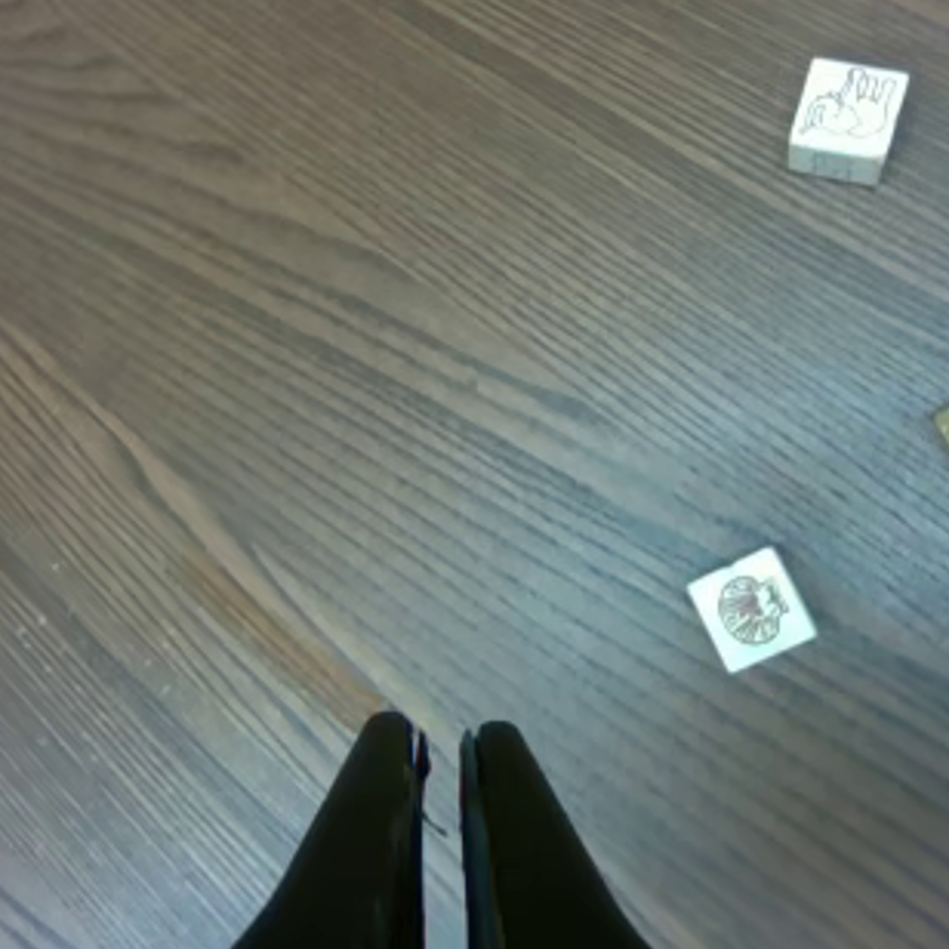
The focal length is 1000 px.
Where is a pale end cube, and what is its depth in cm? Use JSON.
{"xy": [851, 100], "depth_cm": 31.5}
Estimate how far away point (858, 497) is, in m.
0.327
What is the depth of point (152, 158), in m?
0.424
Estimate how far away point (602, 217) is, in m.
0.364
